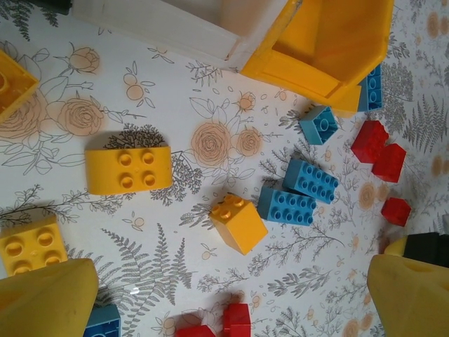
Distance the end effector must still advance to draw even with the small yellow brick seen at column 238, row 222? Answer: About 12.1 centimetres.
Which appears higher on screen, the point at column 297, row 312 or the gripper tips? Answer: The gripper tips are higher in the shot.
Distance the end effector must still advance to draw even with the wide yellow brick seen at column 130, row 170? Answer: About 10.5 centimetres.
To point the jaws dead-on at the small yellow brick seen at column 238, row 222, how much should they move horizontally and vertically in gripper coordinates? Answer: Shift 0.8 centimetres to the right and 7.1 centimetres down.
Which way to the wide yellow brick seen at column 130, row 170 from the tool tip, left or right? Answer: From what I can see, left.
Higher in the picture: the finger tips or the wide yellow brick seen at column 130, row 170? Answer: The wide yellow brick seen at column 130, row 170 is higher in the picture.
